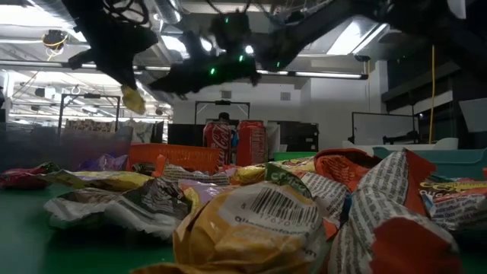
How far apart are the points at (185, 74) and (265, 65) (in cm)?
15.7
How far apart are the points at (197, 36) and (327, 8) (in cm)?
24.1
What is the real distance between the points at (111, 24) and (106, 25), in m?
0.012
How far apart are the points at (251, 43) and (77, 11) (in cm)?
30.3
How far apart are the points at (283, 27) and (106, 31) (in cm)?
32.3
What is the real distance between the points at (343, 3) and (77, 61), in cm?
51.2
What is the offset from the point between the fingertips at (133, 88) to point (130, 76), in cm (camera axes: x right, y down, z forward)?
0.4, -2.1, -2.3
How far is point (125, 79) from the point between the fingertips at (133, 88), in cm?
3.3
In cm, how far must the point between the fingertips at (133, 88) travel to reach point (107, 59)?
7.4
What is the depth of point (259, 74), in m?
0.489
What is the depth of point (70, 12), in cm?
43.0
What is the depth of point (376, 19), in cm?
47.7
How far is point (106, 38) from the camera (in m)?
0.457
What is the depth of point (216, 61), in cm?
47.8
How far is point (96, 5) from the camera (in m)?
0.435
